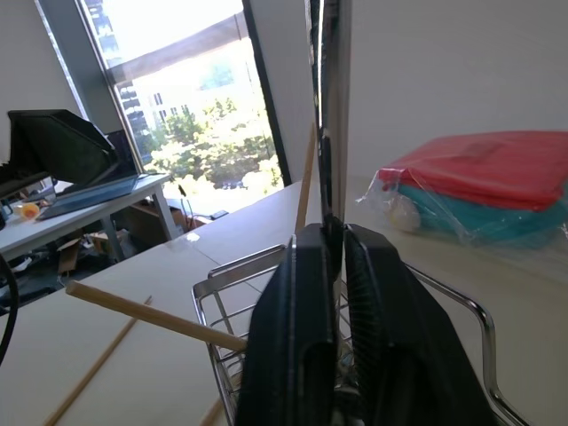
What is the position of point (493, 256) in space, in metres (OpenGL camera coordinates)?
(0.251, -0.051, -0.408)

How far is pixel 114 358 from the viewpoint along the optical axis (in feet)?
1.33

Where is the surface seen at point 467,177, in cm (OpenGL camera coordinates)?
(24.1, 4.5, -44.8)

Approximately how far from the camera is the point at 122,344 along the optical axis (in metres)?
0.43

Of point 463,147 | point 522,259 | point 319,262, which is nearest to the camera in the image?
point 319,262

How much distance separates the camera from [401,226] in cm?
49.4

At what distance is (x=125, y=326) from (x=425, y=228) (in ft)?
1.37

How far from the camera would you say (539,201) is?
1.285 ft

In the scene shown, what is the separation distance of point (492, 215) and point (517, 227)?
30mm

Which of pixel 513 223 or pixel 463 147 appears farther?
pixel 463 147

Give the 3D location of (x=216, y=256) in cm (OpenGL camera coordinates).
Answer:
(-10.8, -7.5, -60.5)

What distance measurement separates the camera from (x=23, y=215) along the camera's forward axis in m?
1.17

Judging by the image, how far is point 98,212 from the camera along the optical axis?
108.5 centimetres

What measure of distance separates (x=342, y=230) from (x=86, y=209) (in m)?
1.18

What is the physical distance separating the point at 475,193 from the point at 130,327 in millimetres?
469

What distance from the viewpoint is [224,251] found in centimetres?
61.3

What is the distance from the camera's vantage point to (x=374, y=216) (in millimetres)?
564

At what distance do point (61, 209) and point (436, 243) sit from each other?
1151 mm

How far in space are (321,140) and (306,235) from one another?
0.02 meters

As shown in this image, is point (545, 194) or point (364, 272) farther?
point (545, 194)

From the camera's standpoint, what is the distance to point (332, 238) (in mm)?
92

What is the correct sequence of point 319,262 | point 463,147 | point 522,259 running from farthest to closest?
point 463,147, point 522,259, point 319,262

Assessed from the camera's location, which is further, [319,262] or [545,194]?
[545,194]
